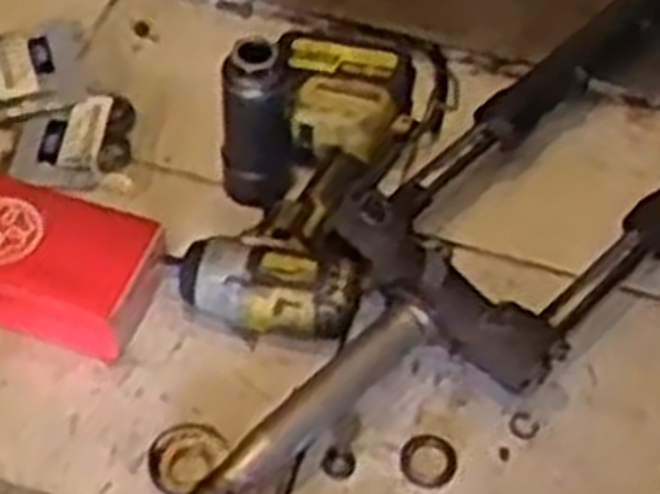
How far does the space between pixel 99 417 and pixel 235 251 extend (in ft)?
0.485

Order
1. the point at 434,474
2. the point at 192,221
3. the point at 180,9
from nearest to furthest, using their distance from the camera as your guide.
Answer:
the point at 434,474 < the point at 192,221 < the point at 180,9

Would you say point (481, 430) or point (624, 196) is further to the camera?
point (624, 196)

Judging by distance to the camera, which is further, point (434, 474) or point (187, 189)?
point (187, 189)

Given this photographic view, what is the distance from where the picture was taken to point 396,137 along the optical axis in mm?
1074

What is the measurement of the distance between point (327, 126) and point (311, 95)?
0.027 m

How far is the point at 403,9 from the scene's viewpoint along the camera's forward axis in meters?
1.231

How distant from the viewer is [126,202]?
1087 millimetres

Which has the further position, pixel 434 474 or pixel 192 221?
pixel 192 221

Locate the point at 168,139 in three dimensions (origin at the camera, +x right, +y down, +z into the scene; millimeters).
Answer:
(-134, -90, 1140)

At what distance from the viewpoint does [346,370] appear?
3.017 ft

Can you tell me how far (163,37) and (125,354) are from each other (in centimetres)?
32.2

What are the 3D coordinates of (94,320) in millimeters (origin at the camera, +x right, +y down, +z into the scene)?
(-166, 51, 976)

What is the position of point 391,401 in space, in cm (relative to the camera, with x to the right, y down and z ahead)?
(4.3, 10.8, 97.1)

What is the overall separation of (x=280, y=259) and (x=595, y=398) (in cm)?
24.3

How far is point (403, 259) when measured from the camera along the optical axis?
3.196ft

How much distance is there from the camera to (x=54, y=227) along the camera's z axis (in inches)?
39.69

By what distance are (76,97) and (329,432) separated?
373 mm

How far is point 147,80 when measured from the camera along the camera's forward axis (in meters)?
1.167

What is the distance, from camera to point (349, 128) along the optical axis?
1.048 metres

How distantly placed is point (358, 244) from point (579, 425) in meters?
0.200

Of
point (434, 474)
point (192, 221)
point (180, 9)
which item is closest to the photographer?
point (434, 474)

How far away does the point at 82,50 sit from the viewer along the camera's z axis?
3.848 feet
